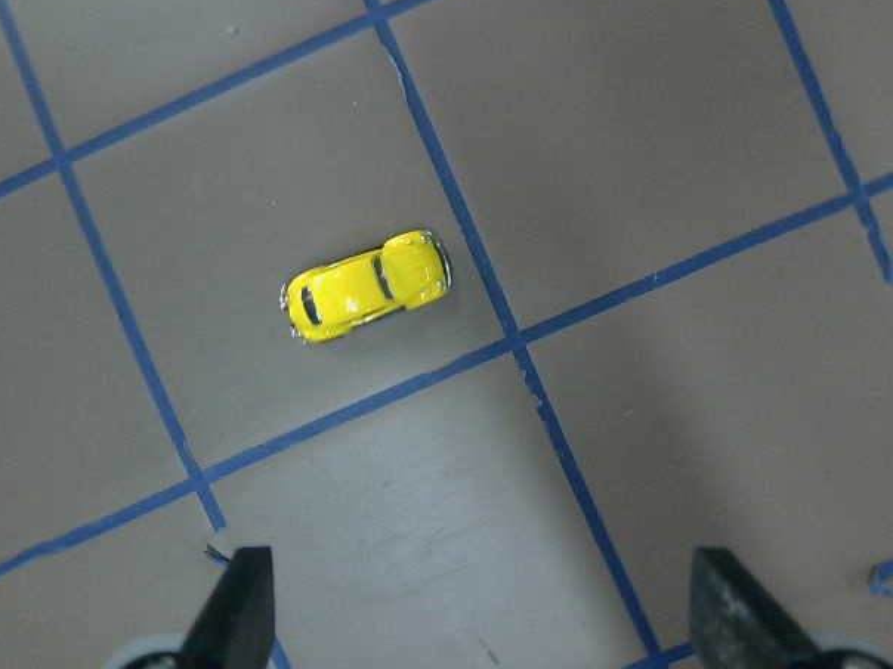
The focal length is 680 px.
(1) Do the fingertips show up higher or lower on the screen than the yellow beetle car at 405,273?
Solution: In the photo, the fingertips appear lower than the yellow beetle car at 405,273.
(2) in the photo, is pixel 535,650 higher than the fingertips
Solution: No.
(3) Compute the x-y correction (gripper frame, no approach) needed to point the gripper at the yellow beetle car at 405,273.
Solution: It's 23 mm to the left and 57 mm up.
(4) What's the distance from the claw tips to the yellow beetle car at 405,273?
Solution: I'd put it at 248 mm.
